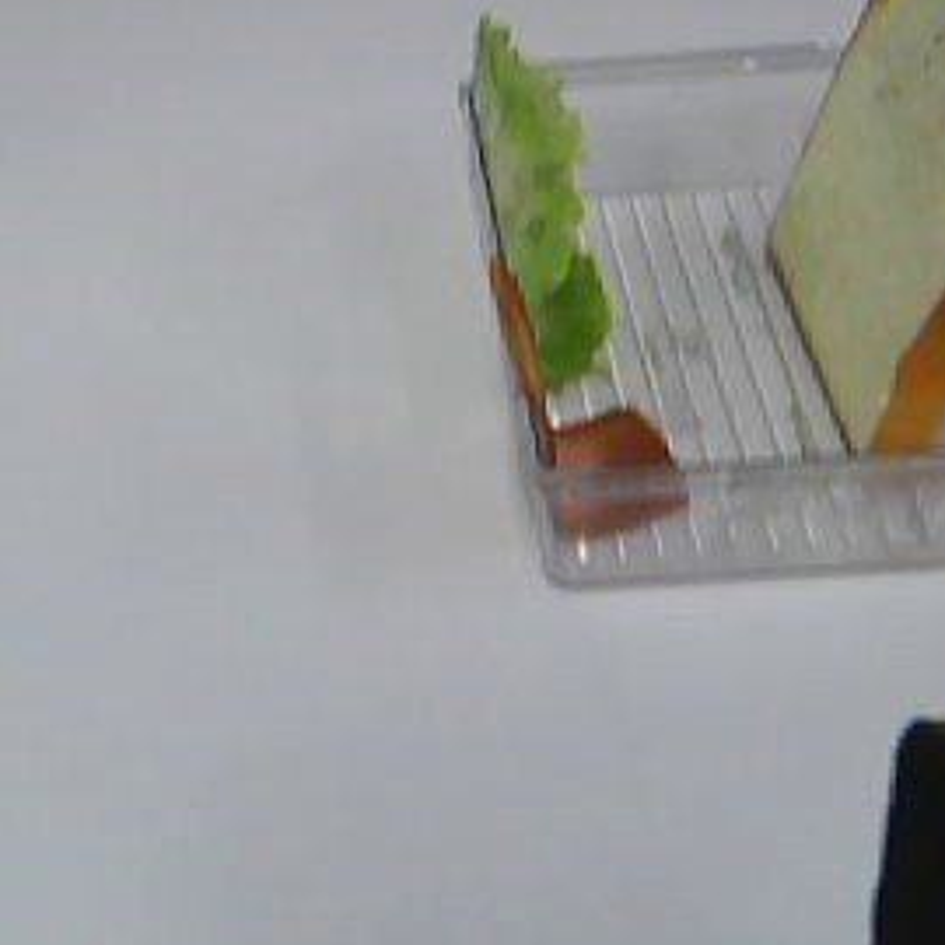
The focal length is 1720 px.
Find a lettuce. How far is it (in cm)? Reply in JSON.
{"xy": [533, 141], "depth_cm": 50.9}
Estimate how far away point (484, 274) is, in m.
0.588
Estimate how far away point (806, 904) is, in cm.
41.9
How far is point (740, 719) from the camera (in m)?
0.458
